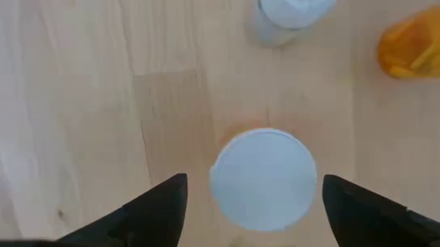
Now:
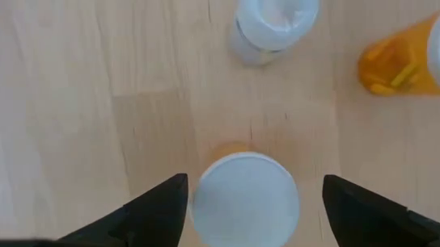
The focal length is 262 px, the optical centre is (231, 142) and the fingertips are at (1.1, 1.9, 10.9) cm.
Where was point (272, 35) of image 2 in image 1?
[293, 11]
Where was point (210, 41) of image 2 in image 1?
[230, 21]
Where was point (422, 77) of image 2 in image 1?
out of view
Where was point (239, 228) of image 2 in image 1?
[256, 201]
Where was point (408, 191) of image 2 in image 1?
[422, 183]
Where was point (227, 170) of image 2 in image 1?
[245, 147]
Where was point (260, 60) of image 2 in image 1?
[280, 41]
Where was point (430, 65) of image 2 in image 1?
out of view
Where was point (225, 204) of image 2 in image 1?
[242, 179]
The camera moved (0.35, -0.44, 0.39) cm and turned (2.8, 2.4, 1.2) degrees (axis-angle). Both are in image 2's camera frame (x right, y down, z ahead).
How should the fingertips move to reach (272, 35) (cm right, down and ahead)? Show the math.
Same point in image 1: (293, 11)
Lens distortion: small
Without the rotation = (293, 11) rotated by (-2.8, -2.4, -1.2) degrees = (278, 27)
Parallax in y = 27 - 35 = -8 px, too small to triangulate
Estimated depth ≈ 11.1 cm
Right of the camera = (x - centre x) × depth / focal length = (272 - 231) × 11.1 / 262 = 1.7 cm
Down from the camera = (y - centre y) × depth / focal length = (35 - 142) × 11.1 / 262 = -4.5 cm
From the fingertips = (right, down, depth) - fingertips = (1.7, -4.5, 11.1) - (1.1, 1.9, 10.9) = (0.6, -6.4, 0.2) cm
Between the fingers? no
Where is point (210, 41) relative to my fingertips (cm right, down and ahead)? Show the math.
Same point in image 1: (230, 21)
Lens distortion: small
Without the rotation = (230, 21) rotated by (-2.8, -2.4, -1.2) degrees = (217, 36)
Parallax in x = 217 - 210 = 7 px, too small to triangulate
Estimated depth ≈ 16.1 cm
Right of the camera = (x - centre x) × depth / focal length = (210 - 231) × 16.1 / 262 = -1.3 cm
Down from the camera = (y - centre y) × depth / focal length = (41 - 142) × 16.1 / 262 = -6.2 cm
From the fingertips = (right, down, depth) - fingertips = (-1.3, -6.2, 16.1) - (1.1, 1.9, 10.9) = (-2.4, -8.1, 5.2) cm
Between the fingers? no
